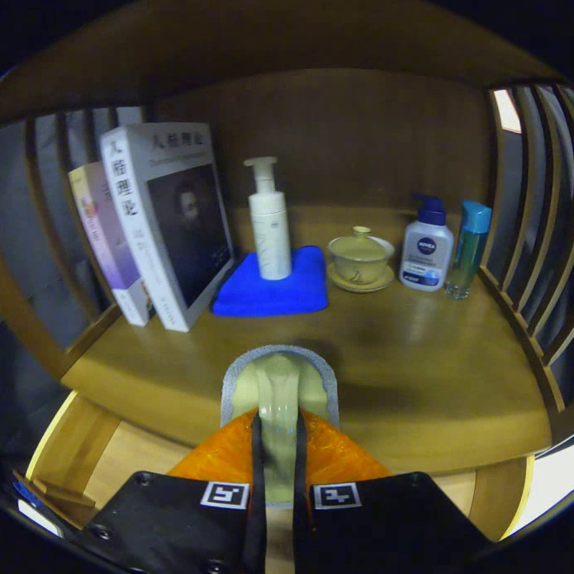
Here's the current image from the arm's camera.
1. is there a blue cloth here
Yes
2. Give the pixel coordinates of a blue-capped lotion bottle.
[425, 253]
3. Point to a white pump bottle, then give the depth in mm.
[269, 220], 302 mm
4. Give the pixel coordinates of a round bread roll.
I can't see the round bread roll here.
